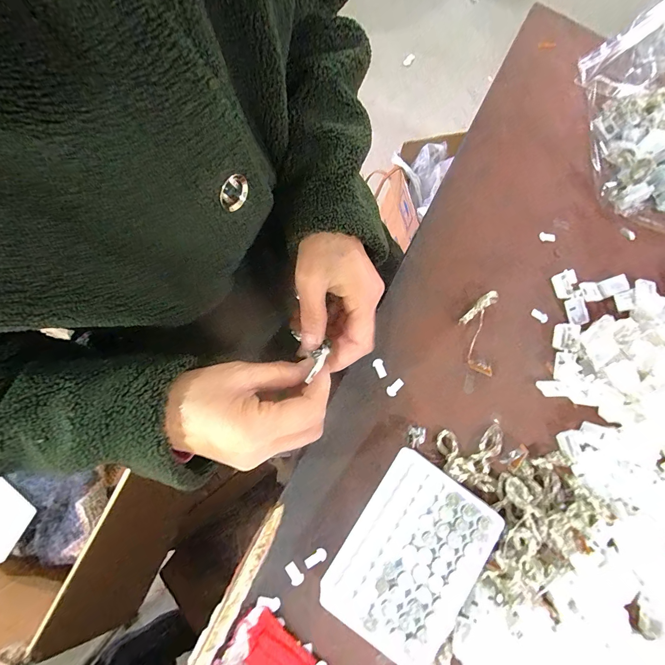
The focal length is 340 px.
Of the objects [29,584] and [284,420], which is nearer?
[284,420]

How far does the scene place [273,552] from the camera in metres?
0.28

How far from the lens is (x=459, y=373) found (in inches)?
12.96

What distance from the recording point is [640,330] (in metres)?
0.33

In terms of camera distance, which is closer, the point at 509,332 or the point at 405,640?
the point at 405,640

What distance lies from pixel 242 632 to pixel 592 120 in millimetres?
611

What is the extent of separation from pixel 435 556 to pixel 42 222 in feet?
1.11

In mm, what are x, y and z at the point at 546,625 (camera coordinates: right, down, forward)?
(173, 236, 276)

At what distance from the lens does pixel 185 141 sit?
172mm

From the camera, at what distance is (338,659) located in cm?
27.3

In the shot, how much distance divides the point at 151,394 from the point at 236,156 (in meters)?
0.15

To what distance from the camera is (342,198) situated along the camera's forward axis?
0.26m

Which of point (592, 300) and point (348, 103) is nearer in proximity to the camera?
point (348, 103)

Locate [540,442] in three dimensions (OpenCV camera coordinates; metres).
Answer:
(0.198, 0.104, 0.325)

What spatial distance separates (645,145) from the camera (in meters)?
0.37

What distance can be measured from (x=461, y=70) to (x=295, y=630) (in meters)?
1.79

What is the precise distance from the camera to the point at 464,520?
27.8 cm

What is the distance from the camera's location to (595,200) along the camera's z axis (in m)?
0.38

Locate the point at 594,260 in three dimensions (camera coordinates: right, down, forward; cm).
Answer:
(28.0, -7.7, 36.6)

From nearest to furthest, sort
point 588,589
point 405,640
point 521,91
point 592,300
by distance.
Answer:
point 405,640 < point 588,589 < point 592,300 < point 521,91

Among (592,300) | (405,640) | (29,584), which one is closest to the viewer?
(405,640)

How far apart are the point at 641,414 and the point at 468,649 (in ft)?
0.83

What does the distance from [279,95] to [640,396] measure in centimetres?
39.8
